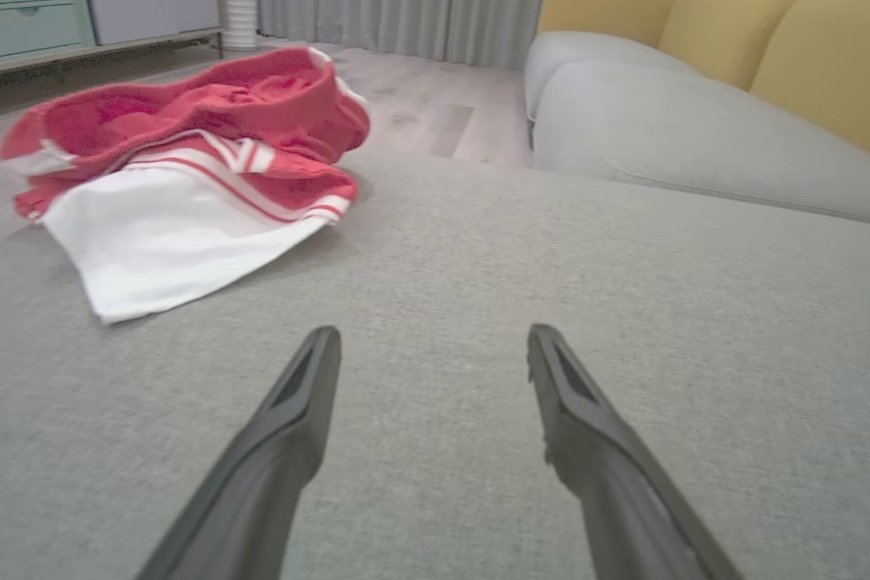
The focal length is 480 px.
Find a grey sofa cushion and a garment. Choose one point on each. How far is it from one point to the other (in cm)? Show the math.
Grey sofa cushion: pixel (639, 125), depth ≈ 75.5 cm
Garment: pixel (184, 179), depth ≈ 26.7 cm
Gap in the image plane ≈ 51.2 cm
Depth gap = 75.5 − 26.7 = 48.8 cm
Total distance = √(gap in the image plane² + depth gap²) = √(51.2² + 48.8²) = 70.7 cm
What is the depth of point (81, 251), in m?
0.249
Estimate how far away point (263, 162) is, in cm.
26.9
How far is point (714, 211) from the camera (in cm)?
39.1
